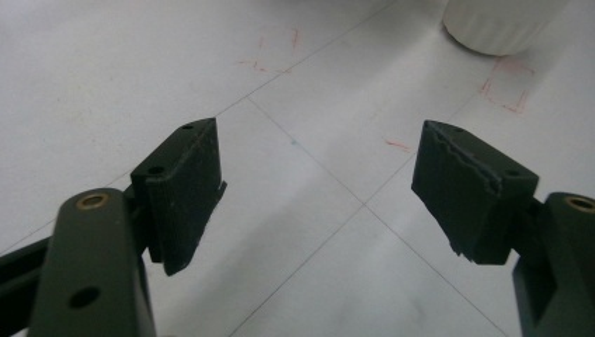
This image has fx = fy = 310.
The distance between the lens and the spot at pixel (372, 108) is 18 cm.
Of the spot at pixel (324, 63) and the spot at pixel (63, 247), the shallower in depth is the spot at pixel (63, 247).
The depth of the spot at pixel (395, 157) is 17 cm.
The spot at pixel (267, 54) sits 20 cm from the camera.
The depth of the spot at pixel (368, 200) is 15 cm.
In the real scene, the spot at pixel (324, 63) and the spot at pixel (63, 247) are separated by 17 cm, point to point.
